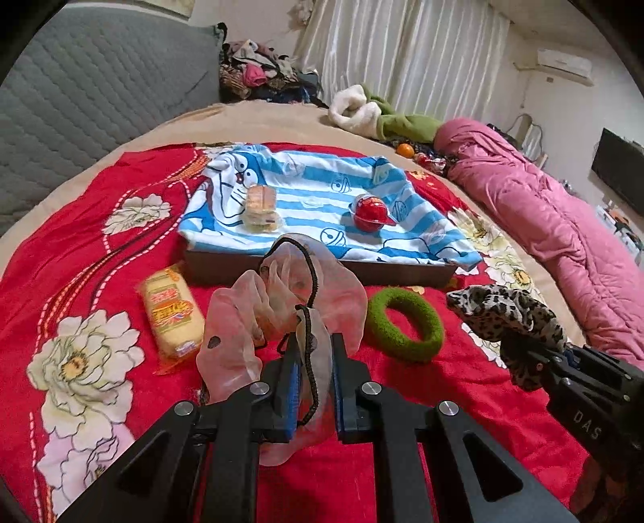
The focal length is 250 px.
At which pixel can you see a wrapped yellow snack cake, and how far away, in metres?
[171, 314], 0.157 metres

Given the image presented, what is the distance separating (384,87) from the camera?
193.8cm

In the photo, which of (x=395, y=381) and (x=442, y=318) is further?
(x=442, y=318)

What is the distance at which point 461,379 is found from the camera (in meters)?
0.182

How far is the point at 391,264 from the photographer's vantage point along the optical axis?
246 millimetres

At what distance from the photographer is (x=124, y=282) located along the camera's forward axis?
18.5cm

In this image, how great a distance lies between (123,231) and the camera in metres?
0.231

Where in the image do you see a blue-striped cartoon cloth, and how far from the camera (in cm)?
[322, 193], 38.7 cm

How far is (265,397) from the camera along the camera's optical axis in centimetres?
7.2

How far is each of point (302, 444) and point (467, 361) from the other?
0.606 ft

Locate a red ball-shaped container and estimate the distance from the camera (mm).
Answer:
[370, 213], 305 mm

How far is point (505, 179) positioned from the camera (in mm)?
536

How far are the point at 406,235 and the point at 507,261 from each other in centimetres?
20.9

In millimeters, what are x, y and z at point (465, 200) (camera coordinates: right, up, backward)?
(414, 210, -588)

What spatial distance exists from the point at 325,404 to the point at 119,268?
23.6cm

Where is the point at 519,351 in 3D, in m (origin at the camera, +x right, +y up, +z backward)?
(0.134, -0.050, -0.121)

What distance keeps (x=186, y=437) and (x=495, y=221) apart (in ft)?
2.505

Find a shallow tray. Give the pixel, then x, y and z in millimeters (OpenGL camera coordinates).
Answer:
(389, 273), at (74, 2, -253)

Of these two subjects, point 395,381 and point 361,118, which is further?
point 361,118

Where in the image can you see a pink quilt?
(564, 225)

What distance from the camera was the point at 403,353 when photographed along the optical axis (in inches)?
7.17

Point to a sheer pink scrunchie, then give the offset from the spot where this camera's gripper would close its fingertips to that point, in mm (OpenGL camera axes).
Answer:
(282, 310), offset (-16, 19, 20)

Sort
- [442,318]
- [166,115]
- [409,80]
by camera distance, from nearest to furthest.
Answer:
1. [442,318]
2. [166,115]
3. [409,80]
